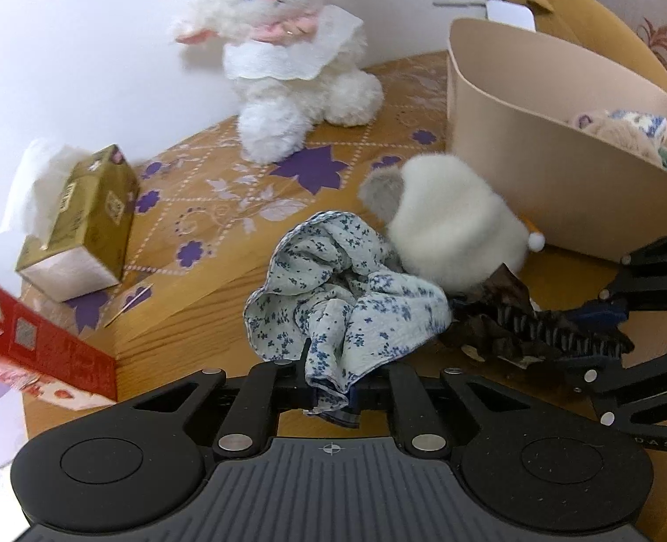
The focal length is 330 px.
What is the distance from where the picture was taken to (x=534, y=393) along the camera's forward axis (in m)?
0.17

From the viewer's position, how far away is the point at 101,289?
24.6cm

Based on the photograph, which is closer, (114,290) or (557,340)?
(557,340)

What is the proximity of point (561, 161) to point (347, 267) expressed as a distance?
0.14 metres

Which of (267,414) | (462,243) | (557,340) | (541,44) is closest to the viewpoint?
(267,414)

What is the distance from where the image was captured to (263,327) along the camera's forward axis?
0.14m

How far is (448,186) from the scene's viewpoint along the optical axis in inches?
7.12

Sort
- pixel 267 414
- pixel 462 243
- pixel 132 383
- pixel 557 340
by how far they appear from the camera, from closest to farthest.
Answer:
pixel 267 414 < pixel 557 340 < pixel 462 243 < pixel 132 383

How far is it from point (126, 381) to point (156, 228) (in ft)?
0.48

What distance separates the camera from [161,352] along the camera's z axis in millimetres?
214

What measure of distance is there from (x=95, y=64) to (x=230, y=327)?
30.6 centimetres

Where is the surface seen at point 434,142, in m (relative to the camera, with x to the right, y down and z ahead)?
(0.102, -0.129, 0.302)

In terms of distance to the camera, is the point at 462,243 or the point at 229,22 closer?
the point at 462,243

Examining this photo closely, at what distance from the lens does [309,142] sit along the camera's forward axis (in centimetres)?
31.7

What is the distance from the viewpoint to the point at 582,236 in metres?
0.19

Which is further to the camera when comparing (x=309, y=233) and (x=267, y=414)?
(x=309, y=233)

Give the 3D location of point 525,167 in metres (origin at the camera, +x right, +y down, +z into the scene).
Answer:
(0.115, -0.062, 0.165)

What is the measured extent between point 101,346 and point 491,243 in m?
0.30

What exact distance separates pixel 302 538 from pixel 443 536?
22 millimetres

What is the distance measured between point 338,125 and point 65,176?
28.6 cm

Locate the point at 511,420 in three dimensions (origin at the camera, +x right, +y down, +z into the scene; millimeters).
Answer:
(41, 35, 62)

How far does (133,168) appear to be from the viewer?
0.34 metres

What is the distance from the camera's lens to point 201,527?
0.04 meters
